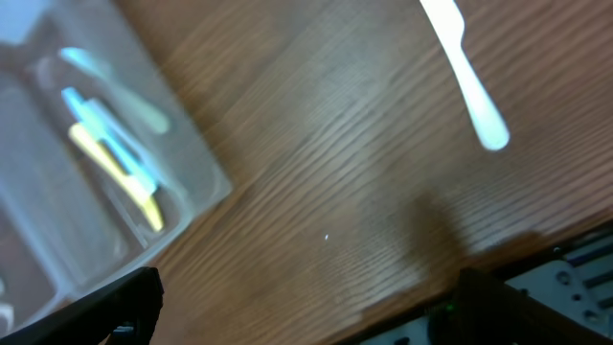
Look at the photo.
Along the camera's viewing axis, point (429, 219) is 29.6 centimeters out.
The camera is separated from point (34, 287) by 48.0 centimeters.
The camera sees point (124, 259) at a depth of 41.5 centimeters.
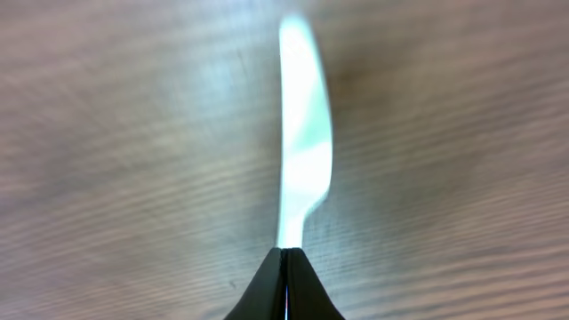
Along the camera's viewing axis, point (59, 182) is 13.8 centimeters out.
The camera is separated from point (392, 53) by 11.4 centimeters.
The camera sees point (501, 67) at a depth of 11.5 centimeters.
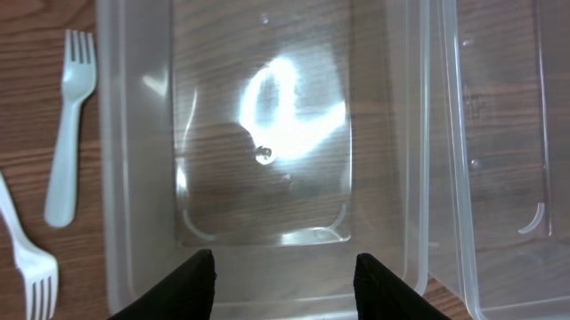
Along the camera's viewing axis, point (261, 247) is 26.3 centimeters out.
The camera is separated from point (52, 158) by 24.0 centimeters.
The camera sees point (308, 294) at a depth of 27.0 centimeters.
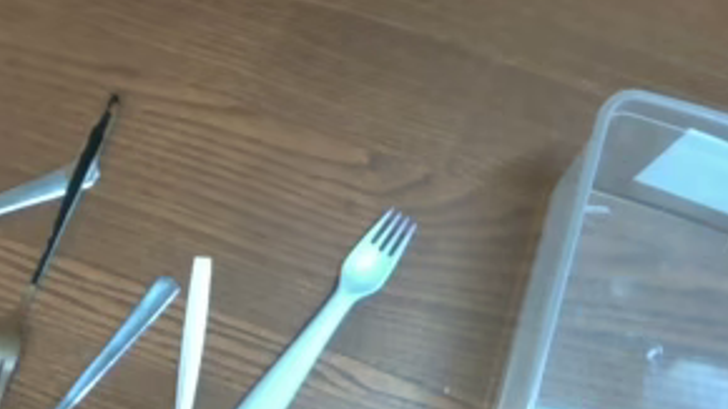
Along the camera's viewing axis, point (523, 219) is 49.1 centimeters out.
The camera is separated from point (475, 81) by 51.9 centimeters.
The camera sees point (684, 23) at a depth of 55.4 centimeters.
